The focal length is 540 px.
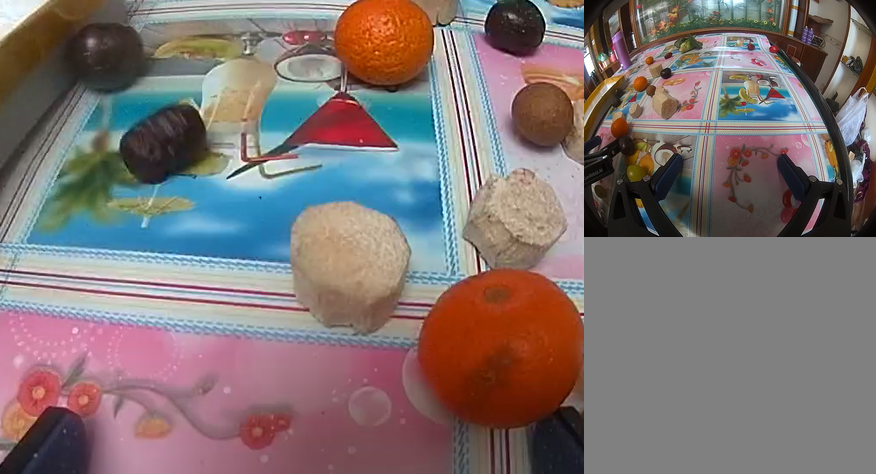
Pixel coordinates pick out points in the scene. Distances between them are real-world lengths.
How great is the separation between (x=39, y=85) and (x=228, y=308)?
0.363 feet

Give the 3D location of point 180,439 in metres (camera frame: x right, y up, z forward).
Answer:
(-0.025, -0.045, 0.110)

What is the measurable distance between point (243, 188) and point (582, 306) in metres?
0.102

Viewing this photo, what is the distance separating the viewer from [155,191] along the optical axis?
0.157 meters

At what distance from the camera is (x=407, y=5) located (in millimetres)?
168

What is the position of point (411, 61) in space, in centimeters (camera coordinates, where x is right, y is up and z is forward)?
(4.0, 5.9, 16.8)

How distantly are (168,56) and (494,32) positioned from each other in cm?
13.2

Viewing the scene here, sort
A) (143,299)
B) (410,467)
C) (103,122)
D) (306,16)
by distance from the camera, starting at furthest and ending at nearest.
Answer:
1. (306,16)
2. (103,122)
3. (143,299)
4. (410,467)

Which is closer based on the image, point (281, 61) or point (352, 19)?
point (352, 19)

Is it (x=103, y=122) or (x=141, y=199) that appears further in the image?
(x=103, y=122)

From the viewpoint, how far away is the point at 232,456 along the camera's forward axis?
0.108 meters

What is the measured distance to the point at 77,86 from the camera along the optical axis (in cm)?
19.5

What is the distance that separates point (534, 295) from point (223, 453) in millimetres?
73

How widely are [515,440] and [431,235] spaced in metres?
0.061

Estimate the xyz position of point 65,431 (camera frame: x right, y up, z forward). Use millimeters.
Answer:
(-48, -40, 99)

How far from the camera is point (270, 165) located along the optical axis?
0.532ft

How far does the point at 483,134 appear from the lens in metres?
0.169

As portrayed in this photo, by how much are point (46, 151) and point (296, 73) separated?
9.4 centimetres

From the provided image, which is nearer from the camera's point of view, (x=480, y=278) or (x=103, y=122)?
(x=480, y=278)

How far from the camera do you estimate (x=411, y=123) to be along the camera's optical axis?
0.173 metres

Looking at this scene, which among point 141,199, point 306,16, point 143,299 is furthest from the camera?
point 306,16

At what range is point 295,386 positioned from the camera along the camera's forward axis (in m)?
0.118

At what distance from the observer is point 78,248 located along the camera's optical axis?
144 millimetres
